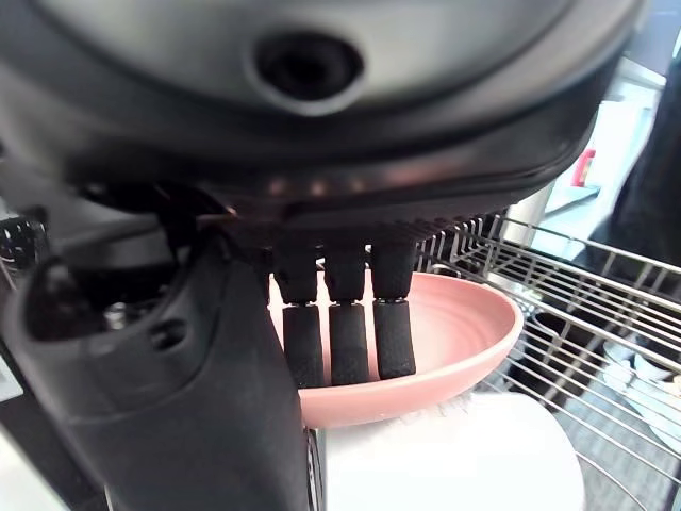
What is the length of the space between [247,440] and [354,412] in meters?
0.047

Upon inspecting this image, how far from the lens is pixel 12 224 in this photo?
0.153m

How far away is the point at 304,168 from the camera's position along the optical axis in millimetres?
55

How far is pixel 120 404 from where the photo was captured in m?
0.049

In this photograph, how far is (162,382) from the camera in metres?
0.049

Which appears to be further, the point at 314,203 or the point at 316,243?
the point at 316,243

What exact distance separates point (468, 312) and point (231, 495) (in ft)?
0.544

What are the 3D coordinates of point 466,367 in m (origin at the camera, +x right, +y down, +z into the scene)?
(0.042, 0.034, 0.107)

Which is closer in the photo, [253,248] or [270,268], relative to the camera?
[253,248]

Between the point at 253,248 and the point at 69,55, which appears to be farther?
the point at 253,248

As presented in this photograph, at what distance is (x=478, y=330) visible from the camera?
0.180 meters

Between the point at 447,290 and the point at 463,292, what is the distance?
0.011 m

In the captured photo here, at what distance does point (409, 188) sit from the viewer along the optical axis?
0.062m

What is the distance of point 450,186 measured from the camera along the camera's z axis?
0.208 feet

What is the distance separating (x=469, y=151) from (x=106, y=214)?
0.202 feet

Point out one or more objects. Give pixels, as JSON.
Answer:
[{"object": "bowl", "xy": [458, 331]}]

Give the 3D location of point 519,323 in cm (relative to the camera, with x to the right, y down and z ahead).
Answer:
(7.8, 2.4, 13.9)

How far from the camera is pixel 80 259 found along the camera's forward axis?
5.3cm
